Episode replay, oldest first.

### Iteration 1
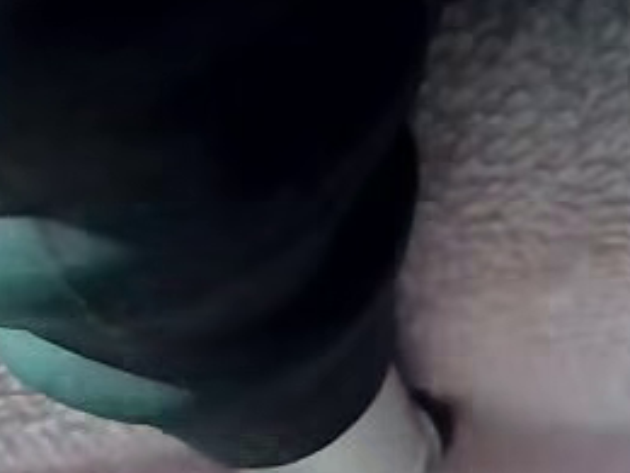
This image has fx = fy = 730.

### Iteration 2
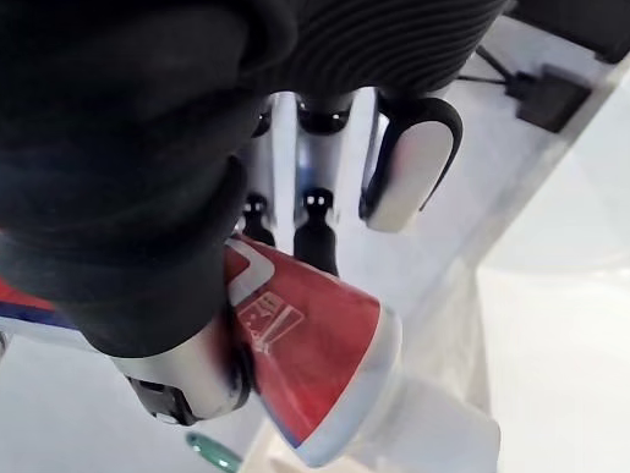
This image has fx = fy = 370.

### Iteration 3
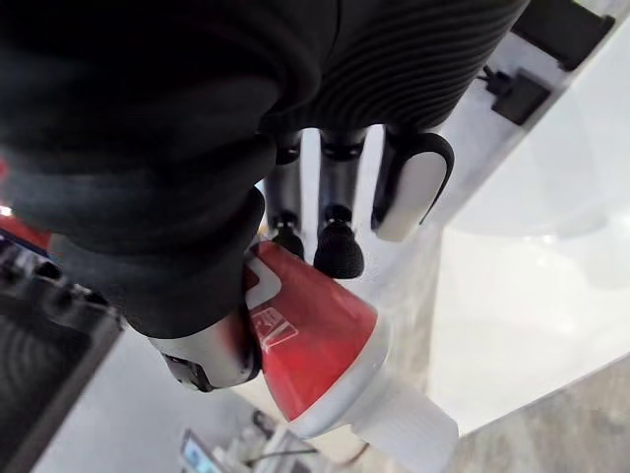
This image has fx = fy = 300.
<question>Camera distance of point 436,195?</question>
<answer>Around 10.5 centimetres.</answer>
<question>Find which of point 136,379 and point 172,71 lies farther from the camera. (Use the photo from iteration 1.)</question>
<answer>Point 136,379.</answer>
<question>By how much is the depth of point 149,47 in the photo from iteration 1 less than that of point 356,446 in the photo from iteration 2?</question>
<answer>3.1 centimetres.</answer>
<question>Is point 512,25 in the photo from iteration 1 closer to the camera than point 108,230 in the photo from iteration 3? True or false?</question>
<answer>False.</answer>
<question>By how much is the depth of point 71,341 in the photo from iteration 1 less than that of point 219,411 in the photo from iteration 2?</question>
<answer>2.4 centimetres.</answer>
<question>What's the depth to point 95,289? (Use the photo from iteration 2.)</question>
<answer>Around 5.9 centimetres.</answer>
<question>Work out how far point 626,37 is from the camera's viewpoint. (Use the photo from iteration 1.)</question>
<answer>Around 7.0 centimetres.</answer>
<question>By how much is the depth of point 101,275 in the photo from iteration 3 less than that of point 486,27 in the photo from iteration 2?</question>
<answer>2.3 centimetres.</answer>
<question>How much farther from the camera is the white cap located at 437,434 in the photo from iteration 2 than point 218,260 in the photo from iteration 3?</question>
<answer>2.2 centimetres.</answer>
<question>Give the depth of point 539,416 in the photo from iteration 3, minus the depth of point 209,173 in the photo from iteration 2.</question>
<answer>6.0 centimetres.</answer>
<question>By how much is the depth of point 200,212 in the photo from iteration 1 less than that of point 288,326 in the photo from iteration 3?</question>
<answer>2.1 centimetres.</answer>
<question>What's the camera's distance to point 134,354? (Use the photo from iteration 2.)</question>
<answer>Around 7.0 centimetres.</answer>
